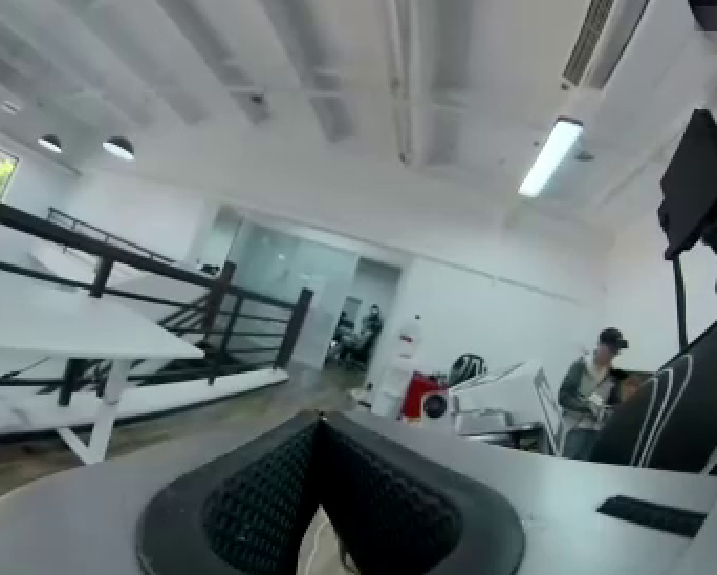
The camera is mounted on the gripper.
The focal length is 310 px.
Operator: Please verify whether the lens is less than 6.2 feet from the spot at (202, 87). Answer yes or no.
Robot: no
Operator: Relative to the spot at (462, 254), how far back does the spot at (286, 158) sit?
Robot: That's about 2.3 feet.
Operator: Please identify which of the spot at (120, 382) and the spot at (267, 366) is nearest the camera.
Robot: Should be the spot at (120, 382).
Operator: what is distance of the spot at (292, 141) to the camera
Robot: About 16.3 feet.
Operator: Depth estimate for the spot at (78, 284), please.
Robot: Its depth is about 4.1 feet.
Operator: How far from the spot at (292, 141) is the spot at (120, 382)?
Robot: That's roughly 15.8 feet.
